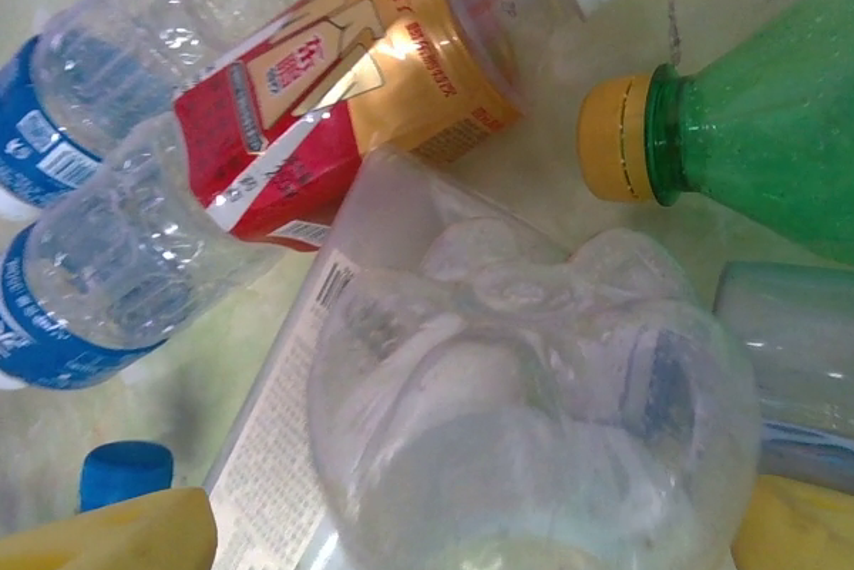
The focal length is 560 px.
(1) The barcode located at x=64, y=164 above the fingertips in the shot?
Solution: yes
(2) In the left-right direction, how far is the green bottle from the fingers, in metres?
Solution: 0.041 right
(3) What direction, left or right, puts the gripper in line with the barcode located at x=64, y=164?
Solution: left
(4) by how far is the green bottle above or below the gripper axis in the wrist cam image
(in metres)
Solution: 0.055 up
